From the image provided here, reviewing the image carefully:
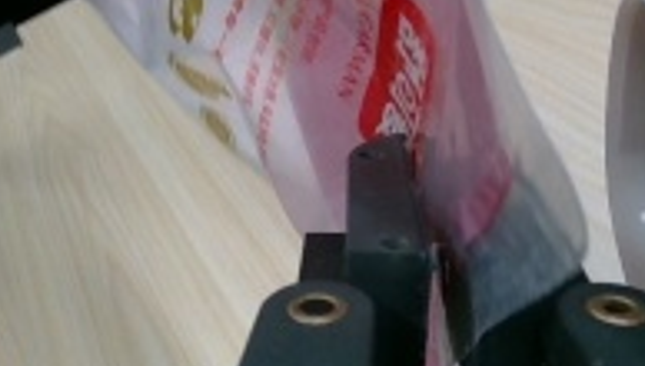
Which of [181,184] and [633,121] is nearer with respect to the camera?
[633,121]

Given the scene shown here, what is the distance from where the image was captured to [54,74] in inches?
20.53

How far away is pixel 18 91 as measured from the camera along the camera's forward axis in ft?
1.704

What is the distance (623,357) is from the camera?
0.206ft

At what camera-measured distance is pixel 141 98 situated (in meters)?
0.469

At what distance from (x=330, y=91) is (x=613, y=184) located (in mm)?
88

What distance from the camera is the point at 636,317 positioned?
2.71 inches

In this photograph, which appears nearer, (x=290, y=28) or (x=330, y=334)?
(x=330, y=334)

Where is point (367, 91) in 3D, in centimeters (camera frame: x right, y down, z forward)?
(0.7, -1.3, 10.3)

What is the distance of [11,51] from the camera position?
56.4 cm

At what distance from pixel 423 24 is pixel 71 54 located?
1.630 ft

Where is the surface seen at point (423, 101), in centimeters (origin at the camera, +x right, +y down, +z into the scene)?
(1.3, -1.0, 9.1)

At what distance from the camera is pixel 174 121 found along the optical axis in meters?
0.442

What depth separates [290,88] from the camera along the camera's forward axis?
121 millimetres

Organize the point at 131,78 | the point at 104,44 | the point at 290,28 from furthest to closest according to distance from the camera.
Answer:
the point at 104,44, the point at 131,78, the point at 290,28

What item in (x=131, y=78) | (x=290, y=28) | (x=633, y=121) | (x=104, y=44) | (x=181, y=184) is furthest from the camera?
(x=104, y=44)

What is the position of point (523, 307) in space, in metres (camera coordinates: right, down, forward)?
(0.021, 0.013, 0.076)

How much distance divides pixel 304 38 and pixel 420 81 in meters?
0.027

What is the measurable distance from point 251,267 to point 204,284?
0.076 ft

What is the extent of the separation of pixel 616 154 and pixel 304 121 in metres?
0.082

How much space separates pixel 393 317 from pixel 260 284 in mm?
262

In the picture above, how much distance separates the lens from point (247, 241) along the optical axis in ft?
1.169

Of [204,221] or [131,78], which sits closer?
[204,221]
